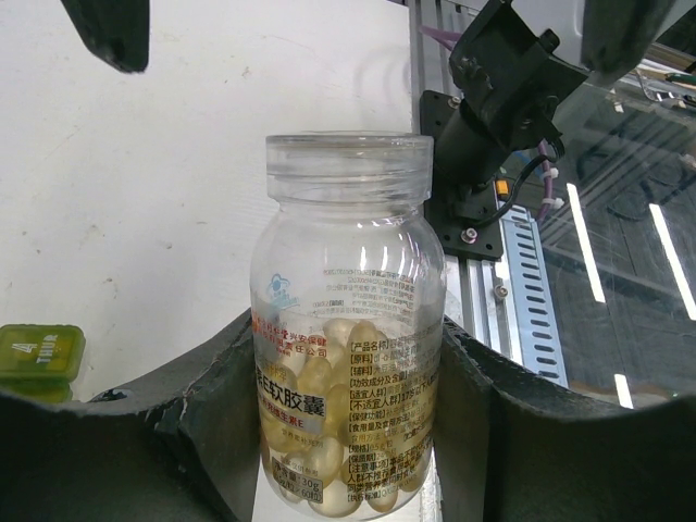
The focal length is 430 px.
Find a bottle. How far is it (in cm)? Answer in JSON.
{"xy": [349, 261], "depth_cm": 9.3}
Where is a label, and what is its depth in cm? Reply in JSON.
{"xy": [300, 484], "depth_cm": 10.5}
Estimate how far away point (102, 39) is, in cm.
7.6
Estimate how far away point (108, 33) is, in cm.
7.7
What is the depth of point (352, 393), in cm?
9.5
